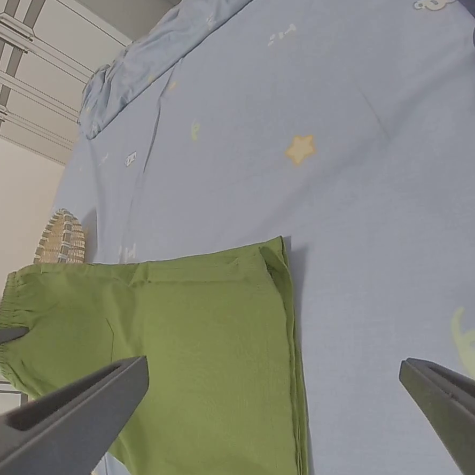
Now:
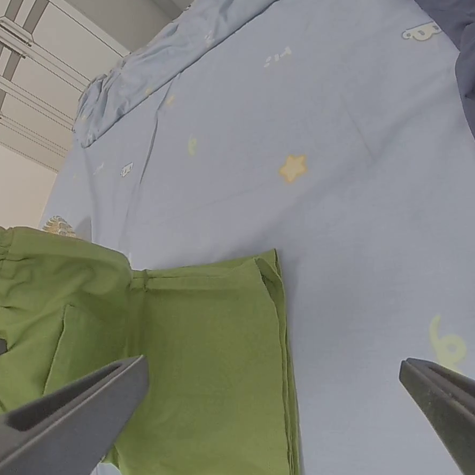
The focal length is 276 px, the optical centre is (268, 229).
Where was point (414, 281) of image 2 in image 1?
[434, 270]
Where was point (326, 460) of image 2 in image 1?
[337, 463]
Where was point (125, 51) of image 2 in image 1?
[128, 40]
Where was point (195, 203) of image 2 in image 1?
[199, 189]
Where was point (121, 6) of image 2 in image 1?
out of view
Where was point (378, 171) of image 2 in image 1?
[392, 149]
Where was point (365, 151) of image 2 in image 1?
[378, 128]
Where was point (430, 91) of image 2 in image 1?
[446, 62]
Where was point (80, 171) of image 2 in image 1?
[87, 163]
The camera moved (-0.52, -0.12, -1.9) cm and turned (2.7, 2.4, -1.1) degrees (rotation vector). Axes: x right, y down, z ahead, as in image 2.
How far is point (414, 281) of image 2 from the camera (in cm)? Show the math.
In image 1: (434, 270)
Lens distortion: too large to triangulate
Depth ≈ 19.2 cm
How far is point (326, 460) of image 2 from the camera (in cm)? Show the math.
In image 1: (337, 463)
Lens distortion: too large to triangulate
Depth ≈ 17.4 cm
